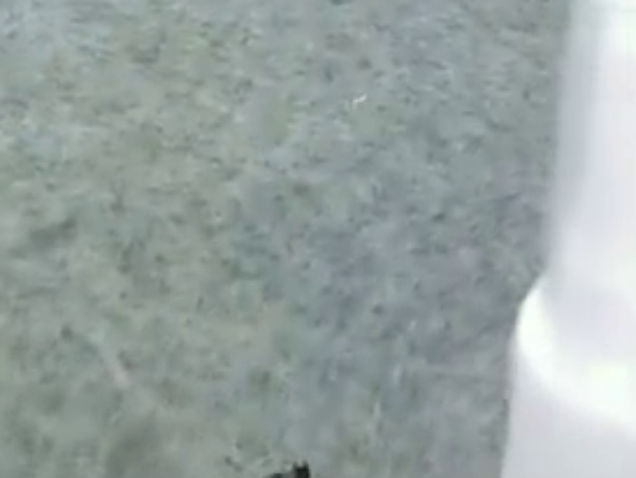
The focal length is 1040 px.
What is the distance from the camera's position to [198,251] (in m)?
0.244

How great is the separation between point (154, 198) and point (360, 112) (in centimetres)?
6.5

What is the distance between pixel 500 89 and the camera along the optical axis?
0.302 m

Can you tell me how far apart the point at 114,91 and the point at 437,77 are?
3.52 inches

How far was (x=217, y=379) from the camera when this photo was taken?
0.724ft

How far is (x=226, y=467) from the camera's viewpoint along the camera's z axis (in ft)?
0.677

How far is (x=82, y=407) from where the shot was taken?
21.4 cm

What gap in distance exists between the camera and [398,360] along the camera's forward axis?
0.754ft

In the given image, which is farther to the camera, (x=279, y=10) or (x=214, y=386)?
(x=279, y=10)

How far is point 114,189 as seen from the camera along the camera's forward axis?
0.834 feet

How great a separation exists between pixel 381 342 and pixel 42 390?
2.81 inches

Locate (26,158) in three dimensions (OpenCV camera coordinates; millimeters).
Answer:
(-68, -19, 257)

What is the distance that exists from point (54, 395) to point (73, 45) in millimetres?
110

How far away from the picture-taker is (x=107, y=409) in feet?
0.703

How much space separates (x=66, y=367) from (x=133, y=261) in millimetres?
31

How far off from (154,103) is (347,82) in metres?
0.053

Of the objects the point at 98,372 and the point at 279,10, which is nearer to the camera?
the point at 98,372

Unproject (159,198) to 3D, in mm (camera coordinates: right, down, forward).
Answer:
(-37, -9, 254)

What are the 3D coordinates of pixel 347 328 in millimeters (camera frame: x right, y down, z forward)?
(6, 20, 235)

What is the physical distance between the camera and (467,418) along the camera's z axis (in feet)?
0.728
